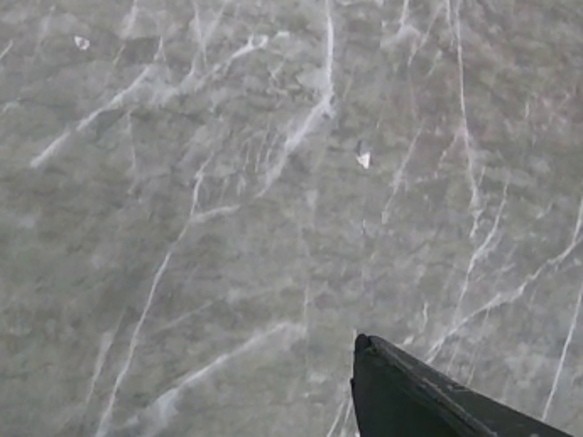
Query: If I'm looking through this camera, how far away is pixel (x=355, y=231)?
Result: Pixel (x=355, y=231) lies at roughly 39.4 centimetres from the camera.
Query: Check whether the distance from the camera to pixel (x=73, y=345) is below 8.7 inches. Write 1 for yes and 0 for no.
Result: 0
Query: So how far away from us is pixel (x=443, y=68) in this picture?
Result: Looking through the camera, pixel (x=443, y=68) is about 45.5 centimetres away.
